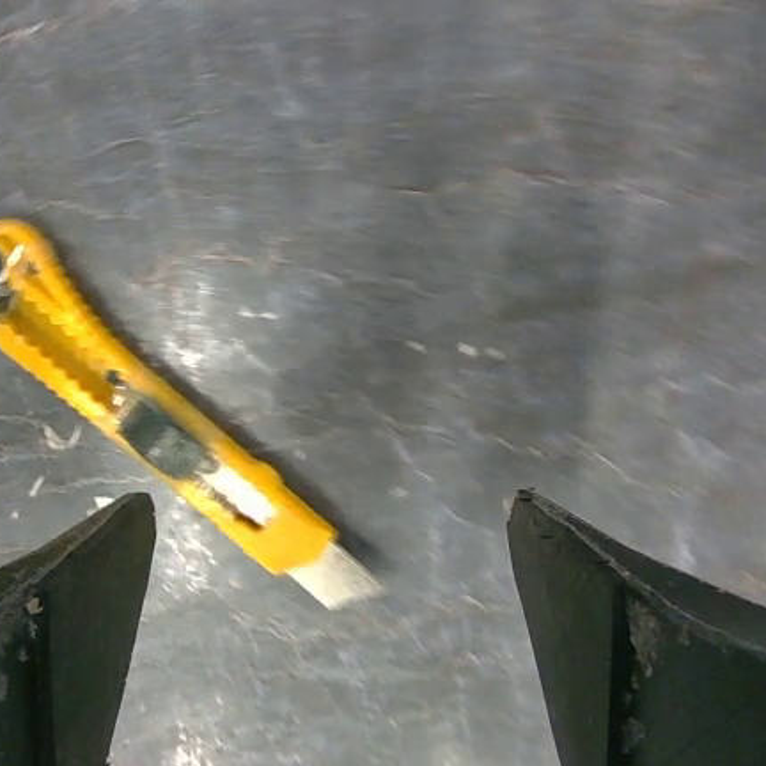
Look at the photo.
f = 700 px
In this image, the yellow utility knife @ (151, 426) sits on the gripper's left.
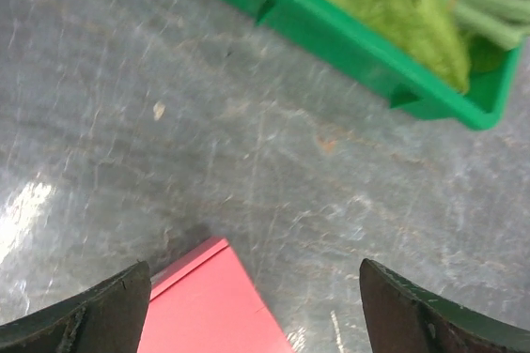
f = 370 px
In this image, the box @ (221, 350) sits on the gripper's left.
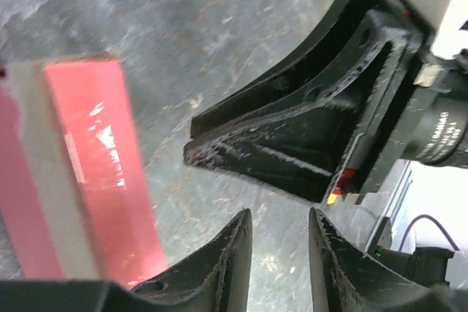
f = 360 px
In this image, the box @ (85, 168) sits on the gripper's left.
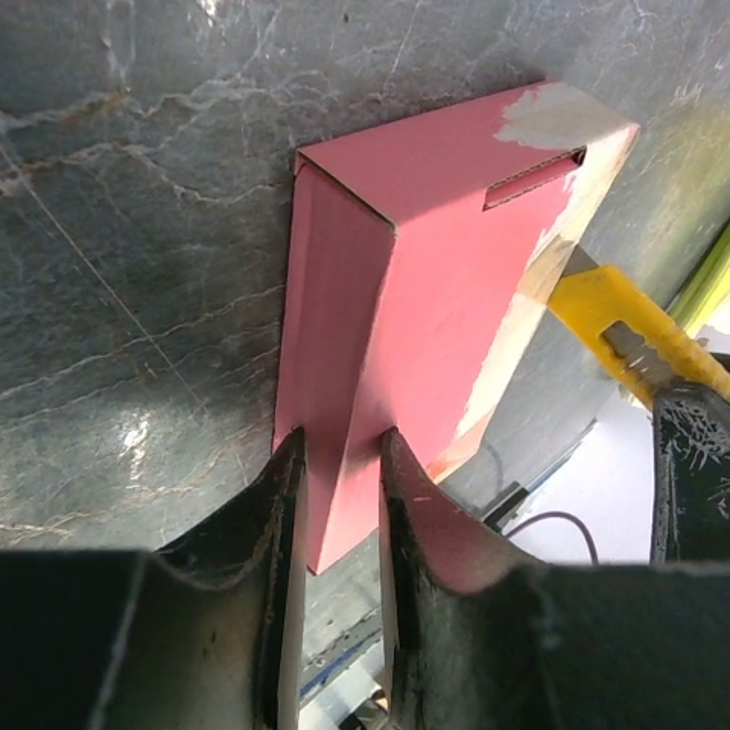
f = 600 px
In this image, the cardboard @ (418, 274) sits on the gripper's right.
